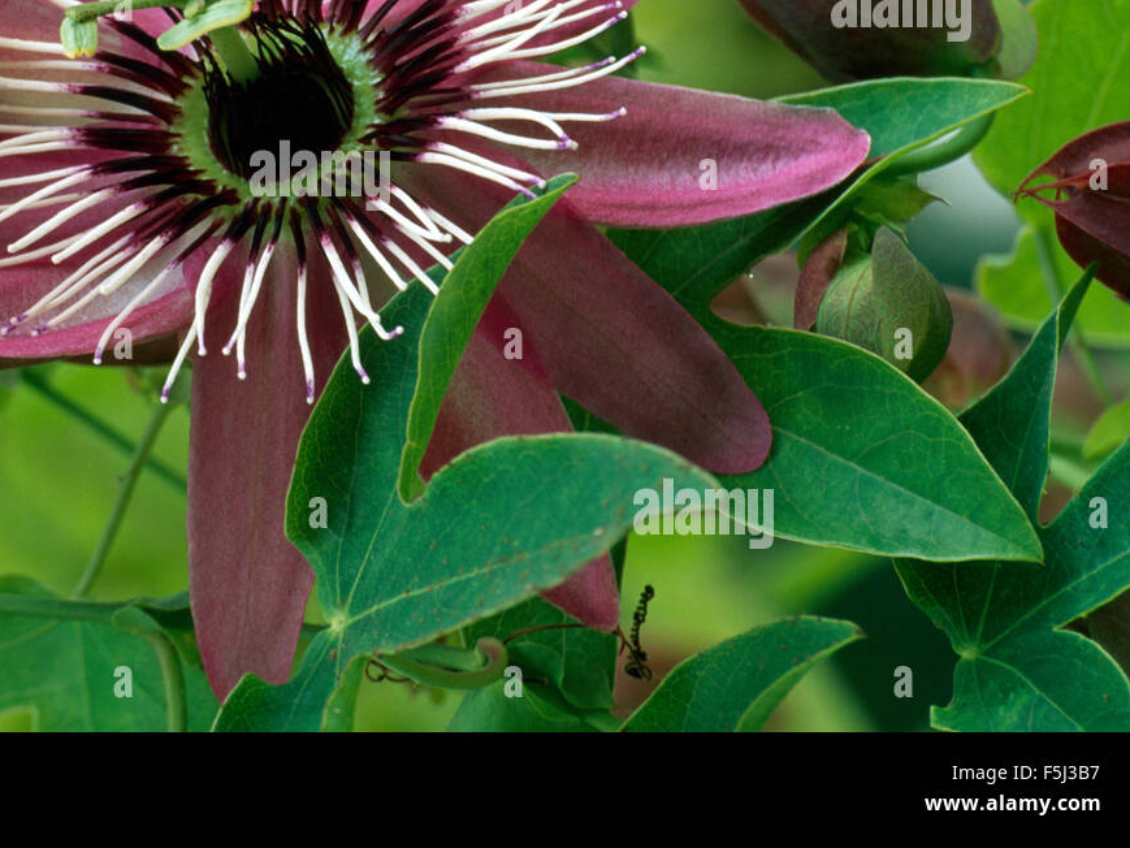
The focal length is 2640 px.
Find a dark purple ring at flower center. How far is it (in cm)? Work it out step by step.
Location: (278, 98)
Edges: (213, 152), (330, 53)
Apparent size = sqrt((330 - 213)**2 + (152 - 53)**2) = 153 px
Real size ~ 1.5 cm
Distance = focal length * real size / apparent size = 2640 * 1.5 / 153 = 25.9 cm
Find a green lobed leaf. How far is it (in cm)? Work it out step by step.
Location: (444, 530)
Edges: (216, 727), (545, 204)
Apparent size = sqrt((545 - 216)**2 + (727 - 204)**2) = 618 px
Real size ~ 5.4 cm
Distance = focal length * real size / apparent size = 2640 * 5.4 / 618 = 23.1 cm
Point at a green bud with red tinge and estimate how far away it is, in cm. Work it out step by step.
Location: (884, 306)
Edges: (815, 256), (947, 347)
Apparent size = sqrt((947 - 815)**2 + (347 - 256)**2) = 160 px
Real size ~ 1.5 cm
Distance = focal length * real size / apparent size = 2640 * 1.5 / 160 = 24.8 cm
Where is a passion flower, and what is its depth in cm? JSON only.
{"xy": [301, 79], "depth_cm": 26.1}
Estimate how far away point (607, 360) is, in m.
0.25
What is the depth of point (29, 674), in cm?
31.1
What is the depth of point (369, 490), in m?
0.24
